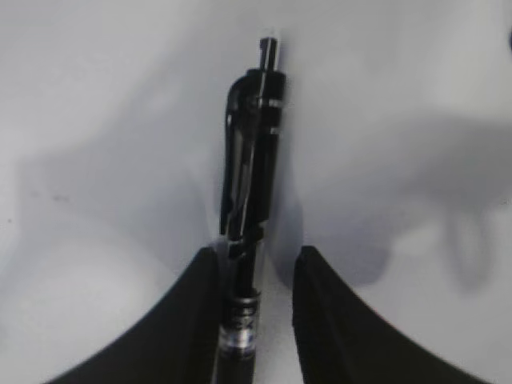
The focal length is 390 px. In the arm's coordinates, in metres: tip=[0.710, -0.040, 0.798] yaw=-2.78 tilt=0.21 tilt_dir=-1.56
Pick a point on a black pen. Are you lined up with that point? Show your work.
Black pen: at (252, 192)
Spot straight below the gripper: (253, 259)
Error right in the image ≈ -0.001 m
Error up in the image ≈ 0.022 m
Image right, in the arm's axes = (cos(yaw), sin(yaw)) = (cos(-2.78), sin(-2.78)) = (-0.935, -0.354)
Image up, in the arm's axes = (-sin(yaw), cos(yaw)) = (0.354, -0.935)
Move = error right × image right + error up × image up = -0.001 × (-0.935, -0.354) + 0.022 × (0.354, -0.935) = (0.009, -0.020) m
Goal = tip + move = (0.710, -0.040) + (0.009, -0.020) = (0.719, -0.060) m
Distance to move = √(0.009² + (-0.020)²) = 0.022 m
Lined up (within 0.02 m)? 0.022 ≥ 0.02, so no
